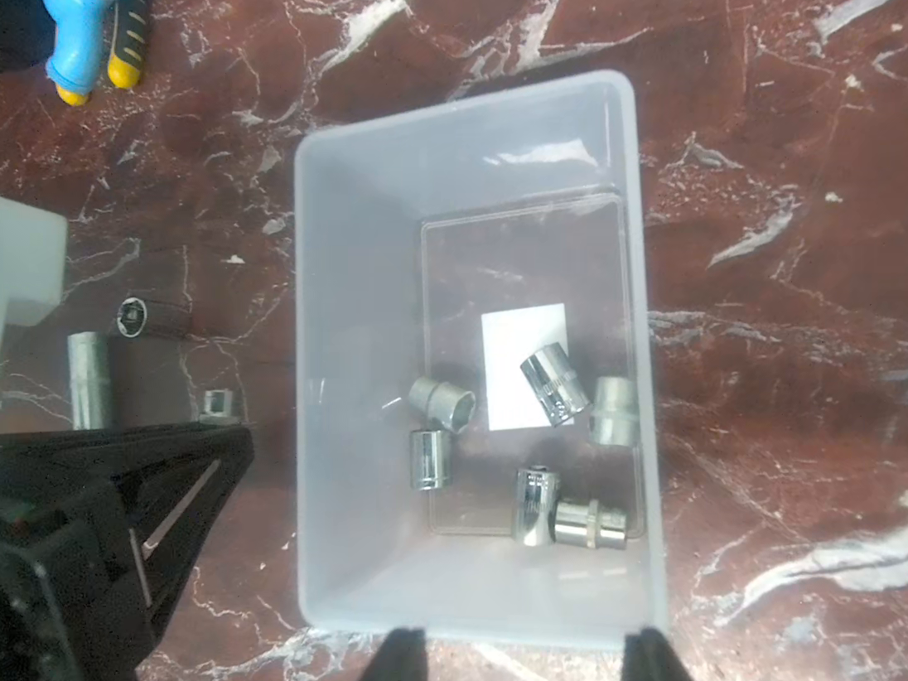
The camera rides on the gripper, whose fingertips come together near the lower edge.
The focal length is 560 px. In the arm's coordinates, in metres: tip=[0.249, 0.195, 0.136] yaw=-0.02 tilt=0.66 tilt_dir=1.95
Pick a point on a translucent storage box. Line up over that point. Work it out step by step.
Translucent storage box: at (470, 209)
Going straight down, the gripper lands at: (610, 536)
Error right in the picture ≈ -0.058 m
Error up in the picture ≈ 0.121 m
Picture right, in the arm's axes = (cos(yaw), sin(yaw)) = (cos(-0.02), sin(-0.02)) = (1.000, -0.020)
Picture up, in the arm's axes = (-sin(yaw), cos(yaw)) = (0.020, 1.000)
Move = error right × picture right + error up × picture up = -0.058 × (1.000, -0.020) + 0.121 × (0.020, 1.000) = (-0.056, 0.122) m
Target = tip + move = (0.249, 0.195) + (-0.056, 0.122) = (0.193, 0.317) m
Distance to move = √((-0.056)² + 0.122²) = 0.134 m
Lined up to begin with (within 0.02 m)? 0.134 ≥ 0.02, so no
